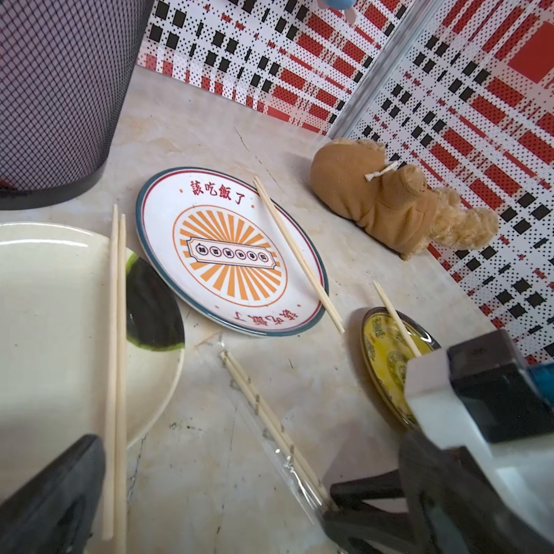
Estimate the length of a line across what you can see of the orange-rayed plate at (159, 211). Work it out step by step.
Real size ≈ 19.3 cm
Opposite edges: (160, 172), (301, 332)
Apparent size = sqrt((301 - 160)^2 + (332 - 172)^2) = 213 px
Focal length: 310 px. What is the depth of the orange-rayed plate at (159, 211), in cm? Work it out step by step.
Depth = focal length * real size / apparent size = 310 * 19.3 / 213 = 28.1 cm
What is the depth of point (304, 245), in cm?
36.0
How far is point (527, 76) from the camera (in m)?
0.571
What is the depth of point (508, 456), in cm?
11.9
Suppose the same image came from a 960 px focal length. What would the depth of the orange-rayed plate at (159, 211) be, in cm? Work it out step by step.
Depth = focal length * real size / apparent size = 960 * 19.3 / 213 = 87.0 cm
